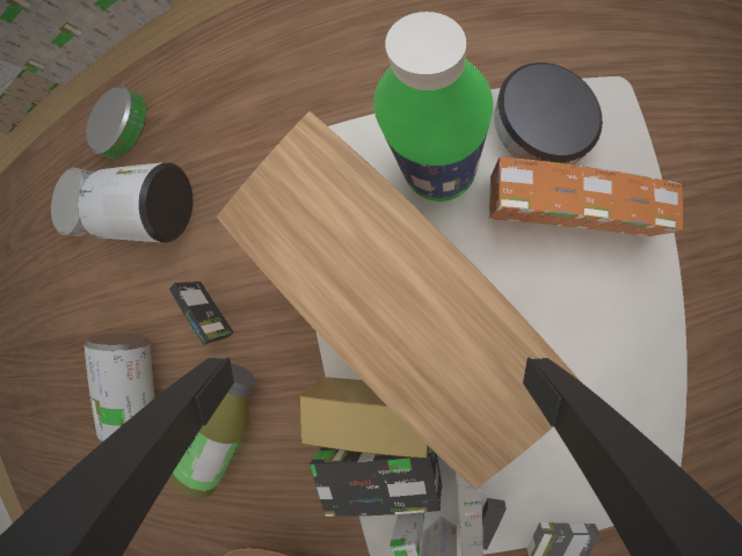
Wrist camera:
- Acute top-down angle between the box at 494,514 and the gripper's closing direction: 78°
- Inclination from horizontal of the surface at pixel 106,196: 2°
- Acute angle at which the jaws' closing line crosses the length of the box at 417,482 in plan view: 11°
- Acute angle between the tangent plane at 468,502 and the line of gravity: 90°
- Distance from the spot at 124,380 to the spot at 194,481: 4.6 inches
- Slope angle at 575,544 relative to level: 0°
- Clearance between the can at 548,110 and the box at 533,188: 0.3 inches
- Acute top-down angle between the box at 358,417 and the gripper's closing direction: 1°
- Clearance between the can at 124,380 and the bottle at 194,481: 1.1 inches
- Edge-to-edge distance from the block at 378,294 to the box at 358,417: 0.2 inches
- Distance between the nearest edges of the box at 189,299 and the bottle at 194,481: 0.9 inches
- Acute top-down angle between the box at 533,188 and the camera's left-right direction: 4°
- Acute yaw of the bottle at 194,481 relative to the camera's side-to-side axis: 59°
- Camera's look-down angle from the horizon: 78°
